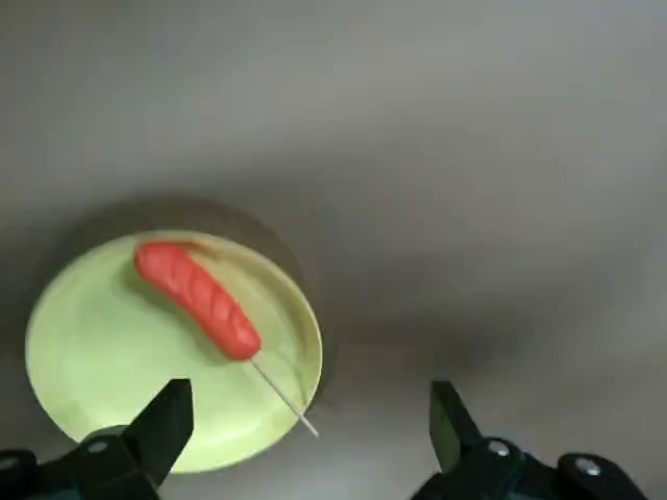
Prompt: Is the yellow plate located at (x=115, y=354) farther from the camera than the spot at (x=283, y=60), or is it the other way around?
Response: yellow plate located at (x=115, y=354)

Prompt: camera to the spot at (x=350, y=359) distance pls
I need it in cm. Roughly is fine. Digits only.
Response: 32

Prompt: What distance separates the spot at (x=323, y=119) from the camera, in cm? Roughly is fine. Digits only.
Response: 25

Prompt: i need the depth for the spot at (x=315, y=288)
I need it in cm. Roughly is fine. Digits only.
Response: 29

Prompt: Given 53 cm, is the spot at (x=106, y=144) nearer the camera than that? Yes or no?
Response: Yes.

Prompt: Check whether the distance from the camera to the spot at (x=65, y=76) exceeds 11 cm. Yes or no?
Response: Yes.

